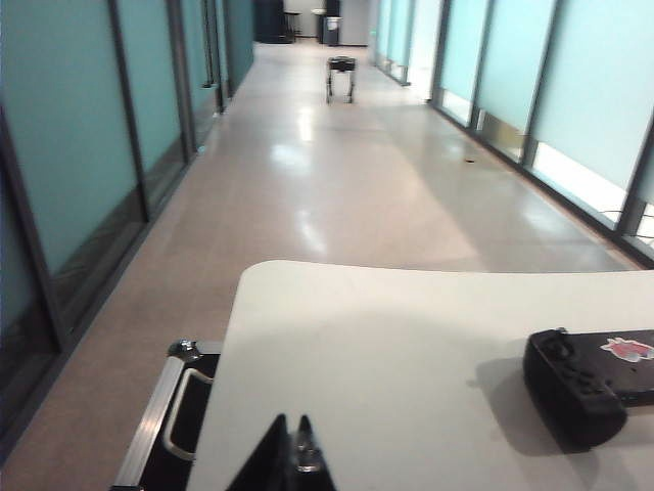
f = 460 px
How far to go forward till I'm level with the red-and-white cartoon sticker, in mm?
274
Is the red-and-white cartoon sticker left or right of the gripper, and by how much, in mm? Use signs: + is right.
281
